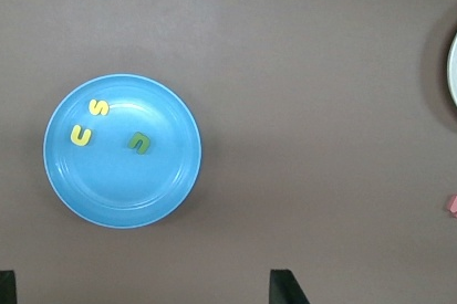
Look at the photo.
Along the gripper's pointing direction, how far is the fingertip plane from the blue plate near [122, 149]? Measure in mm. 394 mm
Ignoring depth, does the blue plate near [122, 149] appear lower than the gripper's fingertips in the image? no
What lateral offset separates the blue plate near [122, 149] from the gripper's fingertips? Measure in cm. 5.5 cm to the left
